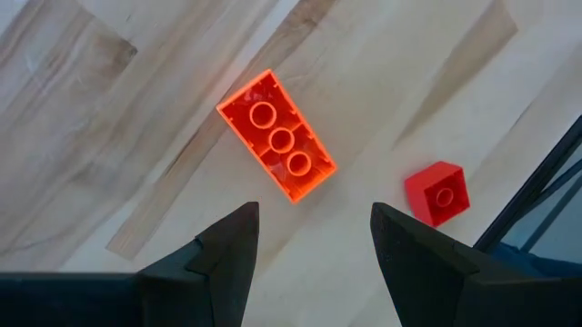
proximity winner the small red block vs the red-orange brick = red-orange brick
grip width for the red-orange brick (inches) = 1.2
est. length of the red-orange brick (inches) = 2.5
